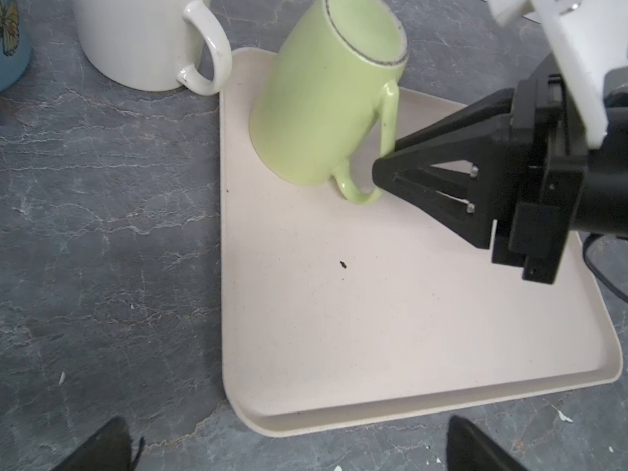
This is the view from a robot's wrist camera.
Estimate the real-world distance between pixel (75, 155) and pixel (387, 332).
~0.239 m.
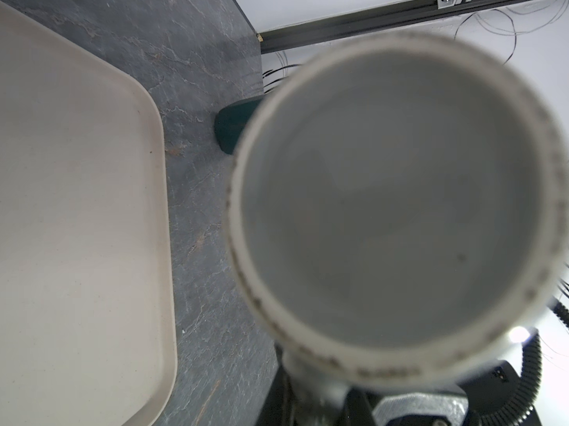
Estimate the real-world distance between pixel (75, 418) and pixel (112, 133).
~0.189 m.
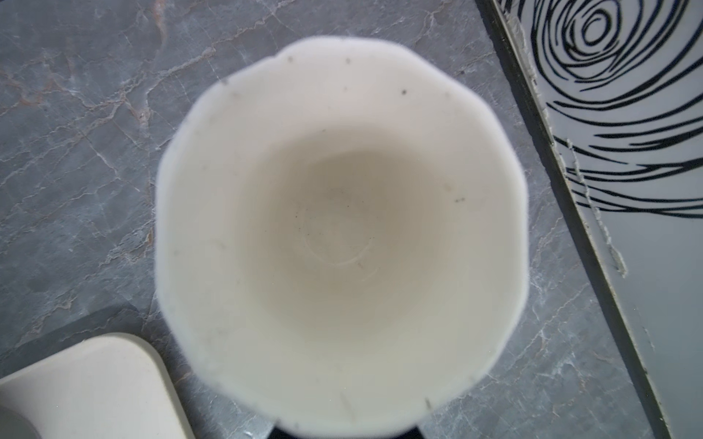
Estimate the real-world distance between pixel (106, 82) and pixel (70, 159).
~0.057 m.
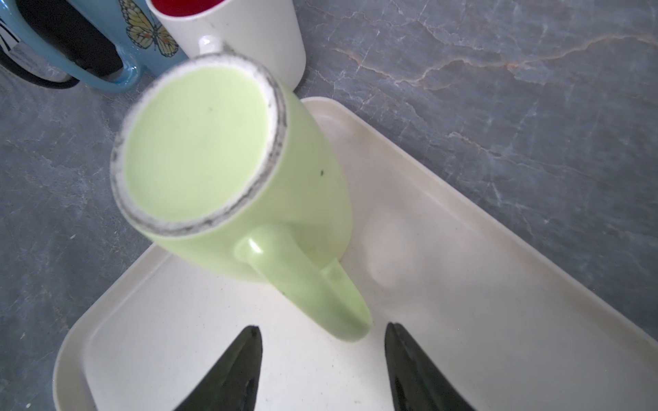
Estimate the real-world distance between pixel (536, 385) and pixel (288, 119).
~0.168 m.
